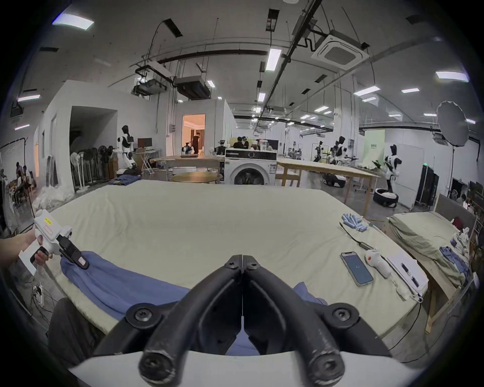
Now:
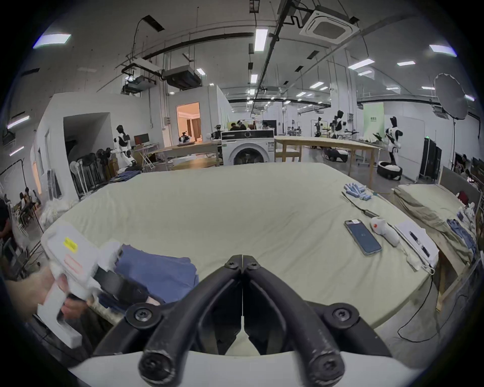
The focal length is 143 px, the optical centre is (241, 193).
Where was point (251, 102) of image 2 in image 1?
[256, 120]
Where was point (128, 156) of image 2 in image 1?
[130, 157]
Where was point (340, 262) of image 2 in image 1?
[334, 292]
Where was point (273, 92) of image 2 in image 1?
[278, 113]
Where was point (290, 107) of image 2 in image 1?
[293, 128]
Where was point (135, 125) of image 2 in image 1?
[141, 127]
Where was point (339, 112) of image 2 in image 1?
[341, 138]
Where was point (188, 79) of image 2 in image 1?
[198, 89]
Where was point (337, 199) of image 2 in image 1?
[335, 229]
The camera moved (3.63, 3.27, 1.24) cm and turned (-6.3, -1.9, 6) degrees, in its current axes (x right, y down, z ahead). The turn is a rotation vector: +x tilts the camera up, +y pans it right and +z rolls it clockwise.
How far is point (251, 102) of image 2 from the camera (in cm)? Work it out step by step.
Same point in image 1: (256, 120)
Lens distortion: too large to triangulate
Estimated depth ≈ 661.3 cm
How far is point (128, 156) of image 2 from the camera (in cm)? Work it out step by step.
Same point in image 1: (130, 157)
Lens distortion: too large to triangulate
Estimated depth ≈ 301.1 cm
